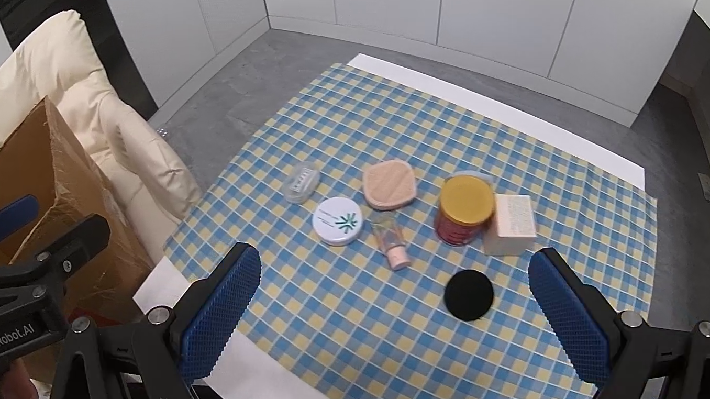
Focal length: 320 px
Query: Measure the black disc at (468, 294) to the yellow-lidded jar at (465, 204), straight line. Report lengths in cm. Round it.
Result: about 9 centimetres
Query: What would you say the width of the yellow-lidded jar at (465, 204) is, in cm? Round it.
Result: about 5 centimetres
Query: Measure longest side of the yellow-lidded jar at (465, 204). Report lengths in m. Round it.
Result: about 0.08 metres
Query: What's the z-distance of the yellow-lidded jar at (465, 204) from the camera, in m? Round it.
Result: about 0.31 metres
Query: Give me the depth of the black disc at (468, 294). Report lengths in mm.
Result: about 301 millimetres
